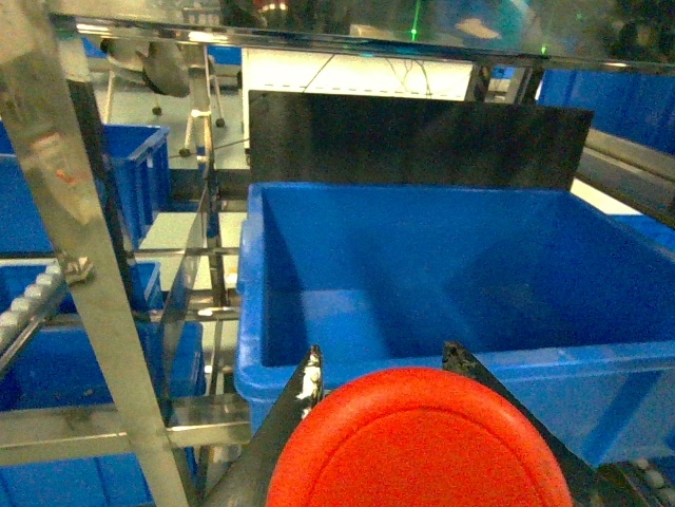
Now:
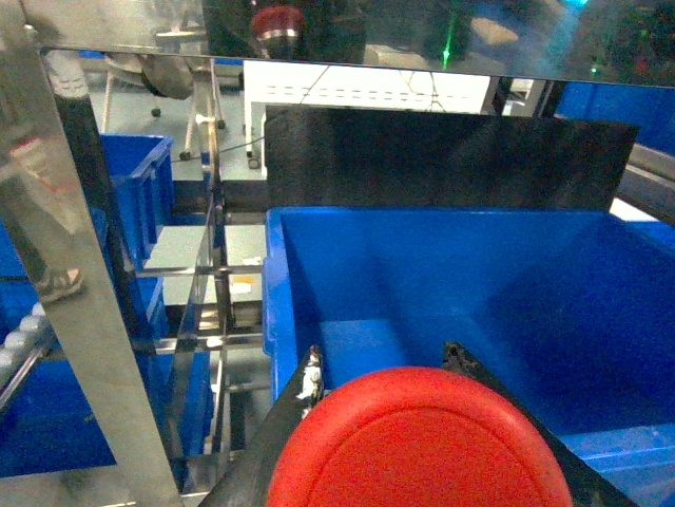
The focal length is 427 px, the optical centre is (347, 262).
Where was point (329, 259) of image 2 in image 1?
[308, 231]
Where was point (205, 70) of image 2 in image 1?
[201, 67]
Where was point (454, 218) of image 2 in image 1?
[422, 194]
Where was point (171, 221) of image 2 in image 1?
[167, 207]
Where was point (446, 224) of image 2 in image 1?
[416, 200]
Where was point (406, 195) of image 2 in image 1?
[379, 173]
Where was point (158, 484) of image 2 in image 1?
[146, 416]
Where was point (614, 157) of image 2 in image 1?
[572, 140]
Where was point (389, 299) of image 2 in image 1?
[365, 271]
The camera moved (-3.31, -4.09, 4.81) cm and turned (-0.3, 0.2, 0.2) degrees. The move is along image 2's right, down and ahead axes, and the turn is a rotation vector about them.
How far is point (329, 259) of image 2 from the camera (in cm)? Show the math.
Match in image 1: (308, 231)
Lens distortion: small
Corrected for the turn = (308, 231) rotated by (0.3, -0.2, -0.2) degrees = (306, 229)
Parallax in y = 229 - 259 = -30 px
Pixels from centre = 229 - 262 = -33 px
Depth = (focal length * move down - pixels from centre * move ahead) / parallax = (427 * (-4.09) - (-33) * 4.81) / (-30) = (-1746.43 - (-158.73)) / (-30) = -1587.7 / (-30) = 52.9 cm
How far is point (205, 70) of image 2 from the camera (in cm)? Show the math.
Match in image 1: (201, 67)
Lens distortion: small
Corrected for the turn = (201, 67) rotated by (0.3, -0.2, -0.2) degrees = (198, 65)
Parallax in x = 198 - 205 = -7 px, too small to triangulate
Depth by eye: about 79.8 cm
